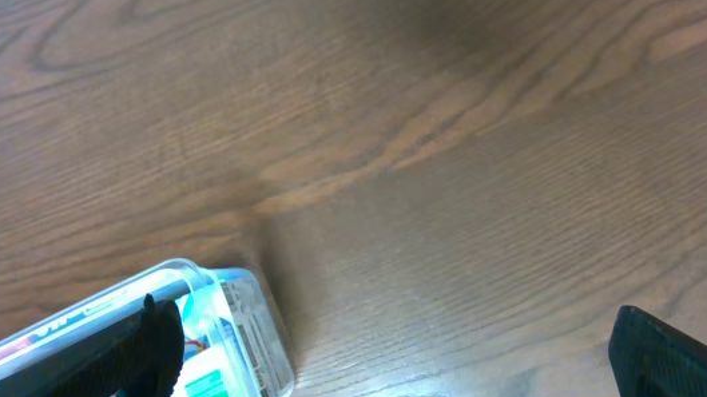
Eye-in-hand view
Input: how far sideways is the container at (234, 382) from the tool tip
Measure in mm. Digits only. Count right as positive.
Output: -110
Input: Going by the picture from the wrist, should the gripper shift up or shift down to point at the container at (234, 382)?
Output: down
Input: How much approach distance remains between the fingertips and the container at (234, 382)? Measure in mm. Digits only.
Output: 136
